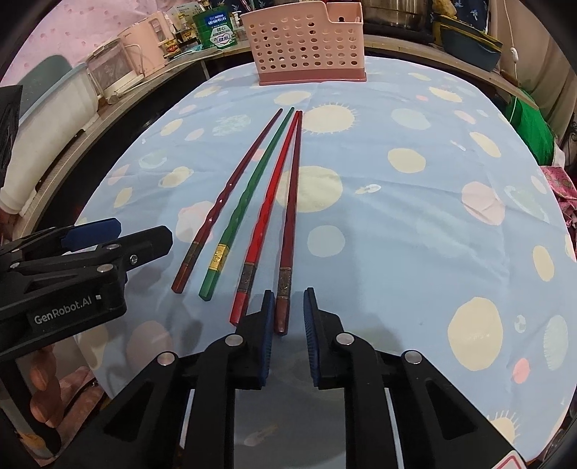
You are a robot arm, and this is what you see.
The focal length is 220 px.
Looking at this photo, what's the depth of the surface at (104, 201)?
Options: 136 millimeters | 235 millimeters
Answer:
235 millimeters
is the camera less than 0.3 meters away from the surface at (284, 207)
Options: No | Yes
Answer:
Yes
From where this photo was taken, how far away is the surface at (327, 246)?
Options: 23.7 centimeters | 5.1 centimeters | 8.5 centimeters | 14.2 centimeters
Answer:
14.2 centimeters
